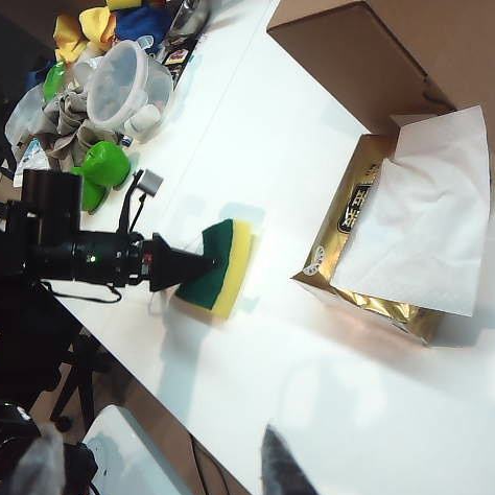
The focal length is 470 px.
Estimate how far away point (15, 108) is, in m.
1.471
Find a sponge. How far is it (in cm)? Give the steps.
Pixel: (214, 291)
Opposite edges: (201, 306), (240, 220)
Apparent size = √((240 - 201)² + (306 - 220)²) = 94 px
True size ≈ 10.8 cm
Depth = focal length × true size / apparent size = 470 × 10.8 / 94 = 54.0 cm
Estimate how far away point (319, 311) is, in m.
0.414
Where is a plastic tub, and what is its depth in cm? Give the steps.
Pixel: (137, 88)
Opposite edges: (114, 130), (144, 50)
Apparent size = √((144 - 114)² + (130 - 50)²) = 85 px
True size ≈ 14.5 cm
Depth = focal length × true size / apparent size = 470 × 14.5 / 85 = 80.2 cm
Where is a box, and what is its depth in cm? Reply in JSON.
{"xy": [390, 57], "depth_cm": 28.8}
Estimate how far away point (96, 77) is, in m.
0.924
